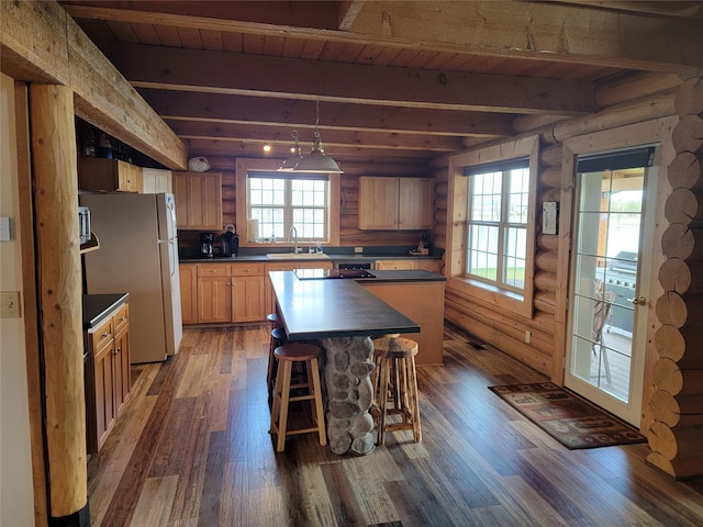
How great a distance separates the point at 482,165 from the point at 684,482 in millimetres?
3701

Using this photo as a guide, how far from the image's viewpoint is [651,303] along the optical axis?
10.2 feet

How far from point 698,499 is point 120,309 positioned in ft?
12.1

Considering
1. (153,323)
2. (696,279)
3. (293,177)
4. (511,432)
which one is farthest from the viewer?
(293,177)

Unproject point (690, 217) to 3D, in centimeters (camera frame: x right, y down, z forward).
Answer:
(178, -24, 248)

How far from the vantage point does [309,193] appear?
683 cm

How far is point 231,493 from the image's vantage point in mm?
2514

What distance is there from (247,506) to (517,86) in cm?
326

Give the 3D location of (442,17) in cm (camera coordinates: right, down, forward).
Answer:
(40, -109, 209)

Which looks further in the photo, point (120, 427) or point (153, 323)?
point (153, 323)

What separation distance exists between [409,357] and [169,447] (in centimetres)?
164

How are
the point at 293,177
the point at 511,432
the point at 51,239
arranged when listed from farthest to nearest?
the point at 293,177 > the point at 511,432 > the point at 51,239

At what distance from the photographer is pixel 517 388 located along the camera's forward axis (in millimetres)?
4000

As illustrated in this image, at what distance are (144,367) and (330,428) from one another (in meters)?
2.36

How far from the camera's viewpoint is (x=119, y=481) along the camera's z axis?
8.59 ft

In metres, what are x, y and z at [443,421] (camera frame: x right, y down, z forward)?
(0.66, 1.13, 3.38)

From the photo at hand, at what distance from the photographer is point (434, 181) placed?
22.4 ft

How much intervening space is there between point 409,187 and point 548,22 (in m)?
4.48

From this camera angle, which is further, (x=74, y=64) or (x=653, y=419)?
(x=653, y=419)

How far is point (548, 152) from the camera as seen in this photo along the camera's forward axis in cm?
423

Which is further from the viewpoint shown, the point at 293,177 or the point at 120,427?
the point at 293,177

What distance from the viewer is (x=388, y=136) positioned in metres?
5.58

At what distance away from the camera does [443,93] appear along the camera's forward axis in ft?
10.9
